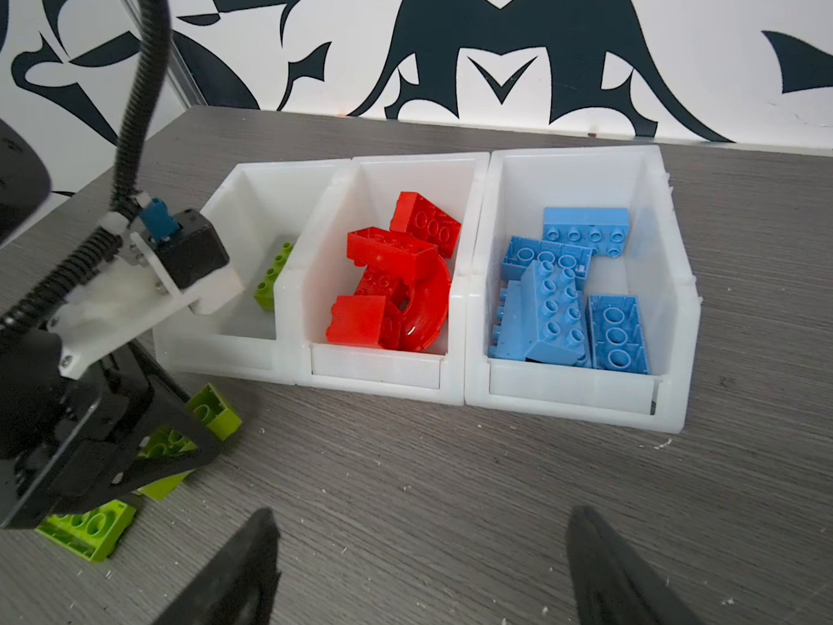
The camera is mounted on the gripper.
**Question:** Trimming one side off the image so that the lime green lego near [87, 534] stays in, which side goes, the right or left?
**Answer:** right

**Question:** Seen from the camera, would moving leftward make the gripper's sideways miss of the lime green brick near [208, 403] worse?
**Answer:** no

**Question:** With pixel rows counted downward from the top edge, which has the larger row number, the lime green lego near [87, 534] or the lime green brick near [208, 403]?
**Answer:** the lime green lego

**Question:** Swinging the camera right or left would put the lime green lego near [87, 534] farther from the centre of view. Which is it?
**Answer:** right

